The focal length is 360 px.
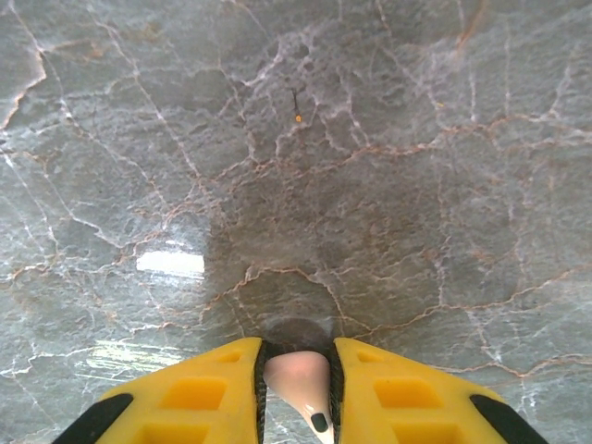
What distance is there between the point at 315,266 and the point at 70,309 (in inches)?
2.54

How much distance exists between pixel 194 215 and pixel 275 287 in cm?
2.5

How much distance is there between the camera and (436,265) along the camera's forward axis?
0.08 meters

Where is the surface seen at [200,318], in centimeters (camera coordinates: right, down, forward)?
(-2.5, 2.5, 9.0)

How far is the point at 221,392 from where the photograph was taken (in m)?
0.07

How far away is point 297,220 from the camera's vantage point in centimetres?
7.7

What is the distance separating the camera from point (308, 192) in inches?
2.92

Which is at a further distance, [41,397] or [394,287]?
[41,397]

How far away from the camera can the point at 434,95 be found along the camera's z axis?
0.213 ft

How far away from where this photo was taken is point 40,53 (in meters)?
0.07

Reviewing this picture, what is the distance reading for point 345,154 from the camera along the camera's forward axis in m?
0.07

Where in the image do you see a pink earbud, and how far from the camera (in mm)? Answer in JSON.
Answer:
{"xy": [297, 377], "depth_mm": 87}

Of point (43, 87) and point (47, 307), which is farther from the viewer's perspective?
point (47, 307)

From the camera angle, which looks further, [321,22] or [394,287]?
[394,287]

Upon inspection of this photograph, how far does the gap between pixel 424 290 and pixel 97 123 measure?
7.8 cm

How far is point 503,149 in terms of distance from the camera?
0.223ft

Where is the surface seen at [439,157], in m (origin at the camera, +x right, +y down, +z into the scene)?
(0.027, -0.012, 0.069)
